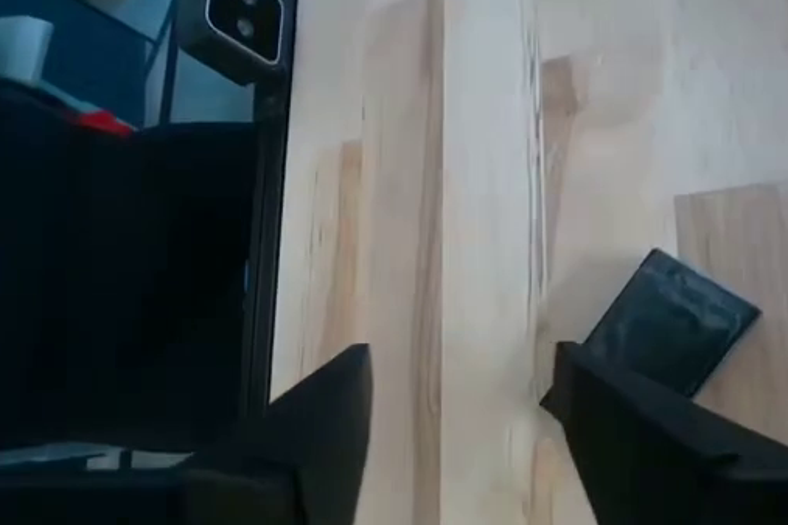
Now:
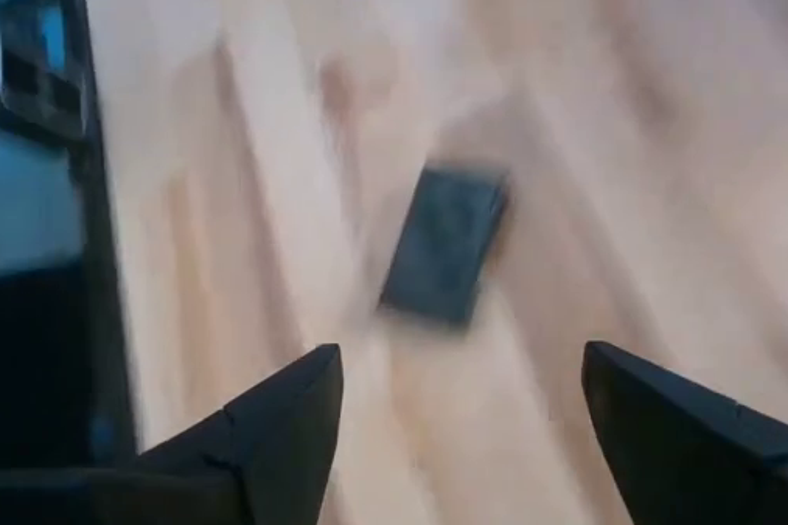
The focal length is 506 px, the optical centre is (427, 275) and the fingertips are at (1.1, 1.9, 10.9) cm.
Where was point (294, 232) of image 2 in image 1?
[467, 256]
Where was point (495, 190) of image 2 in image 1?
[740, 318]
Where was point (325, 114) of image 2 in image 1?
[539, 119]
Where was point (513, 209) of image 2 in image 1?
[749, 340]
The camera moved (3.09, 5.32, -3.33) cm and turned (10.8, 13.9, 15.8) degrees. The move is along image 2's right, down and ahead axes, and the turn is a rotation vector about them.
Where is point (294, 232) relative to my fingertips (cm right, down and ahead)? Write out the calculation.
Same point in image 1: (467, 256)
Lens distortion: small
Without the rotation = (467, 256) rotated by (-10.8, -13.9, -15.8) degrees = (351, 358)
Disparity in y = 358 - 232 = 126 px
Pixels from centre = 358 - 275 = 83 px
Depth = (focal length × move down - pixels from centre × move ahead) / disparity = (506 × 5.32 - 83 × (-3.33)) / 126 = (2691.92 - (-276.39)) / 126 = 2968.31 / 126 = 23.6 cm
Right of the camera = (x - centre x) × depth / focal length = (294 - 427) × 23.6 / 506 = -6.2 cm
Down from the camera = (y - centre y) × depth / focal length = (232 - 275) × 23.6 / 506 = -2.0 cm
From the fingertips = (right, down, depth) - fingertips = (-6.2, -2.0, 23.6) - (1.1, 1.9, 10.9) = (-7.3, -3.9, 12.7) cm
Between the fingers? no
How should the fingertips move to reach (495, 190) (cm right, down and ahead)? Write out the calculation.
Same point in image 1: (740, 318)
Lens distortion: small
Without the rotation = (740, 318) rotated by (-10.8, -13.9, -15.8) degrees = (607, 341)
Disparity in y = 341 - 190 = 151 px
Pixels from centre = 341 - 275 = 66 px
Depth = (focal length × move down - pixels from centre × move ahead) / disparity = (506 × 5.32 - 66 × (-3.33)) / 151 = (2691.92 - (-219.78)) / 151 = 2911.7 / 151 = 19.3 cm
Right of the camera = (x - centre x) × depth / focal length = (495 - 427) × 19.3 / 506 = 2.6 cm
Down from the camera = (y - centre y) × depth / focal length = (190 - 275) × 19.3 / 506 = -3.2 cm
From the fingertips = (right, down, depth) - fingertips = (2.6, -3.2, 19.3) - (1.1, 1.9, 10.9) = (1.5, -5.1, 8.4) cm
Between the fingers? no
